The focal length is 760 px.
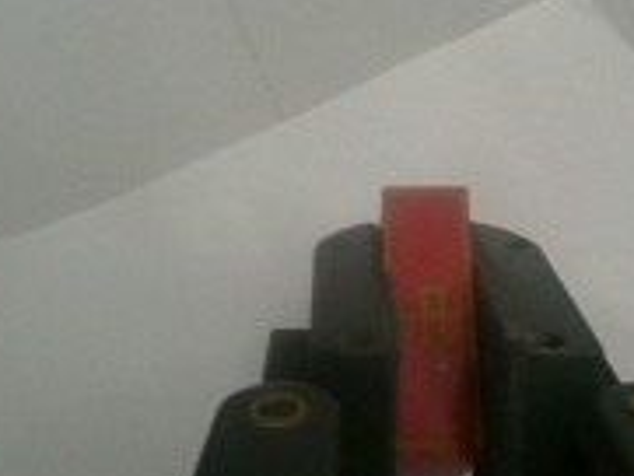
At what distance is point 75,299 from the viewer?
13.8 cm

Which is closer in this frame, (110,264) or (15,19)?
(110,264)

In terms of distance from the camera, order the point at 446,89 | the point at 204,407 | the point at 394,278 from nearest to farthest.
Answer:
the point at 394,278 < the point at 204,407 < the point at 446,89

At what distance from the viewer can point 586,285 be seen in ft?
0.426

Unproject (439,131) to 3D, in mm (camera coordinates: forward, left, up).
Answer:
(145, -24, 20)

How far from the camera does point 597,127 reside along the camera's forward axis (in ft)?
0.466

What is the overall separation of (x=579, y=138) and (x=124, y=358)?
3.62 inches

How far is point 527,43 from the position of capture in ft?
0.495

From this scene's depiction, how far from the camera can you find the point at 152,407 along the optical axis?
12.8cm

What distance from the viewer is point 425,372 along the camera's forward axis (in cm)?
8.8

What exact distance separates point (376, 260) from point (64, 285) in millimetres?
68

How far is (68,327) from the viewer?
13.6cm

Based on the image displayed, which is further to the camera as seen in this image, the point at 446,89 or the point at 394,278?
the point at 446,89

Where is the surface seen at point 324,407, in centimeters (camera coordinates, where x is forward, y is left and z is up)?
(7.2, -0.1, -1.6)

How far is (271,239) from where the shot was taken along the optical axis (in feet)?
0.456

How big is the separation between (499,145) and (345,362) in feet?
0.258

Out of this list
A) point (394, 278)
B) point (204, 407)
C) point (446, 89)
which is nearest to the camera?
point (394, 278)

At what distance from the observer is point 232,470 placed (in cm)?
6.3

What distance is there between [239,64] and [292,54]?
0.011m

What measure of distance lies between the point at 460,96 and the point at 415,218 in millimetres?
55

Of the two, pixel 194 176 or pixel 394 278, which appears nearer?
pixel 394 278

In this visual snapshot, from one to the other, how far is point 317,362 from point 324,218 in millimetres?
65

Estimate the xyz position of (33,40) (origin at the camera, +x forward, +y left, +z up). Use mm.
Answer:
(163, 59, 41)
